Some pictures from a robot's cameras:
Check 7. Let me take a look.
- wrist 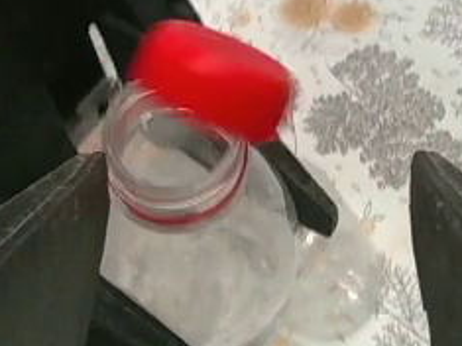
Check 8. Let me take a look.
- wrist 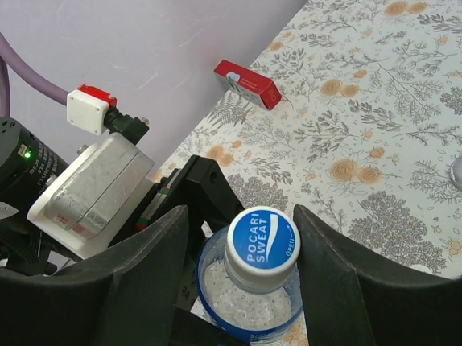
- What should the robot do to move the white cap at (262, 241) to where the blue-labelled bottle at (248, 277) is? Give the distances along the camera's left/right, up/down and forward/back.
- 0.6 cm to the left, then 1.3 cm down, then 0.3 cm back
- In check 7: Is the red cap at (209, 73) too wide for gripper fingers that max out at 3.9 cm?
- no
